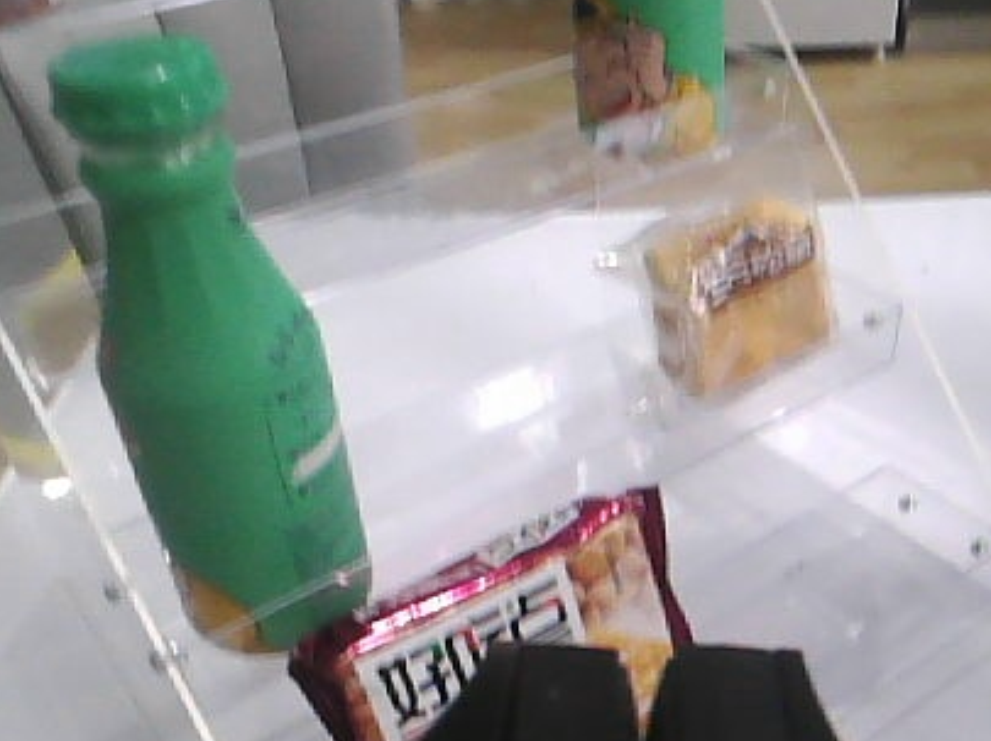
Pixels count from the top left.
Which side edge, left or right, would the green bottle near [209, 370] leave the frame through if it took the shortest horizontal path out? left
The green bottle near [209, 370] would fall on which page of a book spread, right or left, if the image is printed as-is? left
